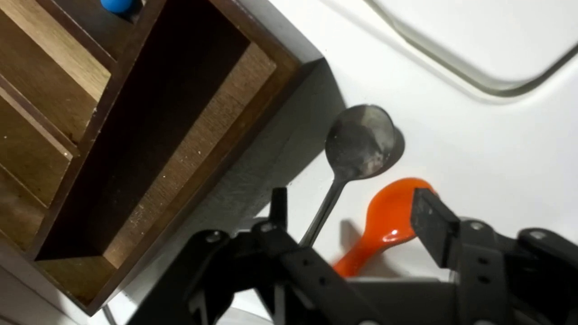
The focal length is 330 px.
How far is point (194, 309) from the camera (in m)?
0.09
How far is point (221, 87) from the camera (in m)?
0.21
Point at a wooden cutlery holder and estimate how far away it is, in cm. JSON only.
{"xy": [207, 131], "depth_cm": 23.0}
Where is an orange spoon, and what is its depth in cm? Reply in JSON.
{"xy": [393, 212], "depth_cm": 20.6}
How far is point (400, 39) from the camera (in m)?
0.18
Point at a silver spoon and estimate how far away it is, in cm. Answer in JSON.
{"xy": [359, 142], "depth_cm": 20.1}
